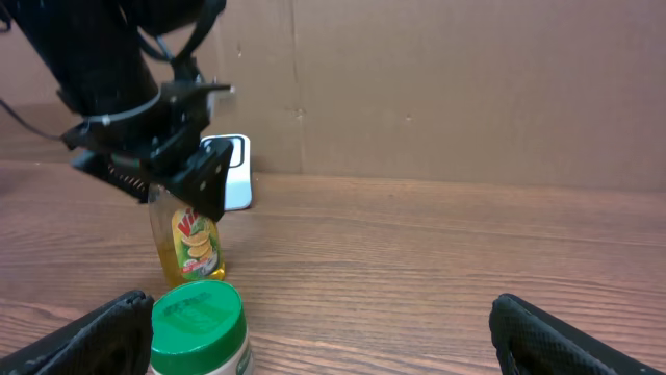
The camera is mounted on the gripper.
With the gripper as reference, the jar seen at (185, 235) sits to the left.
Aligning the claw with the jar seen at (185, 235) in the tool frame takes 14 cm to the left and 11 cm down.
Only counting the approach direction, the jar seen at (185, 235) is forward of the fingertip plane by 21 cm.
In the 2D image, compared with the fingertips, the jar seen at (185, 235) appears higher.
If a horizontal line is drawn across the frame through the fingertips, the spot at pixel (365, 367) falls below it.
